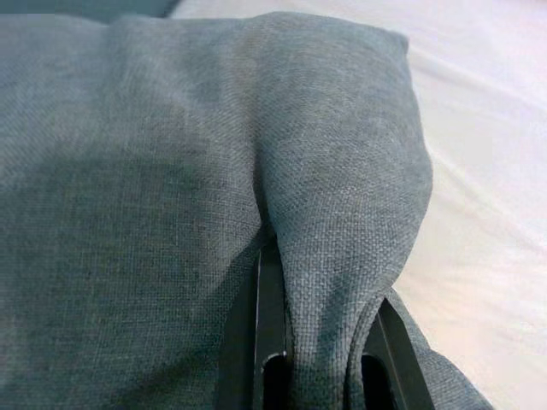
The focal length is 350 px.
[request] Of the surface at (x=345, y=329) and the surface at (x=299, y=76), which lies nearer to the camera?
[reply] The surface at (x=345, y=329)
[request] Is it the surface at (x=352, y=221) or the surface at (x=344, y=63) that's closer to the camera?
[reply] The surface at (x=352, y=221)
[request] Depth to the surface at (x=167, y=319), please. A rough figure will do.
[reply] About 0.09 metres
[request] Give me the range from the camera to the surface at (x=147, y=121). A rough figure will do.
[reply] About 0.11 metres
